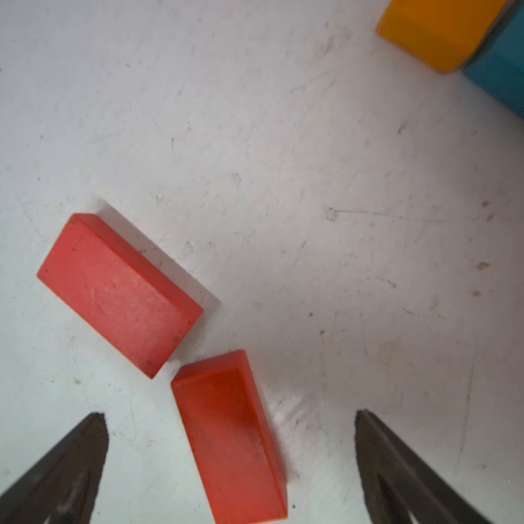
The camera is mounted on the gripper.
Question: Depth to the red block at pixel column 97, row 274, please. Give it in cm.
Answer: 11.2 cm, roughly.

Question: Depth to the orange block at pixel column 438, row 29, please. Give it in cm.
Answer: 8.8 cm, roughly.

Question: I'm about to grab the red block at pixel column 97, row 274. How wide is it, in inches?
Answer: Probably around 1.2 in.

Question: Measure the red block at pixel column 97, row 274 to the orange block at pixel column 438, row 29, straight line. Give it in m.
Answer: approx 0.135 m

